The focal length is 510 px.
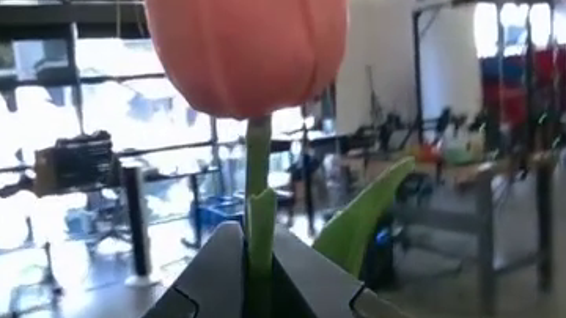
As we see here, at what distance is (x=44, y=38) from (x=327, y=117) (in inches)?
99.51

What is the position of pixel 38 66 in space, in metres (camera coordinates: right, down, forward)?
(-2.125, -0.804, 4.210)

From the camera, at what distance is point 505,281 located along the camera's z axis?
3.364m

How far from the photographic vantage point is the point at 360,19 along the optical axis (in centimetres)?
426.1

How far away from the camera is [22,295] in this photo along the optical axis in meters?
3.429

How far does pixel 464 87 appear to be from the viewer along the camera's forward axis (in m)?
4.090

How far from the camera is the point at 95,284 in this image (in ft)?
12.165

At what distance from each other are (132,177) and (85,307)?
3.225 feet

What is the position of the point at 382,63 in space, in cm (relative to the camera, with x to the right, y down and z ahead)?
(76.6, -74.9, 418.5)

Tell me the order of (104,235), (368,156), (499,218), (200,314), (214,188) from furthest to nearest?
(214,188) → (104,235) → (368,156) → (499,218) → (200,314)

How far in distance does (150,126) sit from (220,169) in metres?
0.770

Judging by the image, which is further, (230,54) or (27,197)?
(27,197)

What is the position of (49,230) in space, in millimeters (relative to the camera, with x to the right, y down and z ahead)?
(-1835, 562, 3813)

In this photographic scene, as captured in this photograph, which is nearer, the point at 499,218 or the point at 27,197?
the point at 499,218

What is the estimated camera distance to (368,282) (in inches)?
130.44

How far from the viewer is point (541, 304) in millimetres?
3014

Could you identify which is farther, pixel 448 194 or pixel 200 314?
pixel 448 194

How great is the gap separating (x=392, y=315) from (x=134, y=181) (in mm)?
3799

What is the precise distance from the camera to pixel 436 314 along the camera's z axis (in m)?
2.960

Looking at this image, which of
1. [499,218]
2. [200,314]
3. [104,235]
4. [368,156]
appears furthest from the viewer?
[104,235]

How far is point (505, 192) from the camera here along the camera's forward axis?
323.8cm

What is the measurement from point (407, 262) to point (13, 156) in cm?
319.6

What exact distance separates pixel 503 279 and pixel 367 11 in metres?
2.247
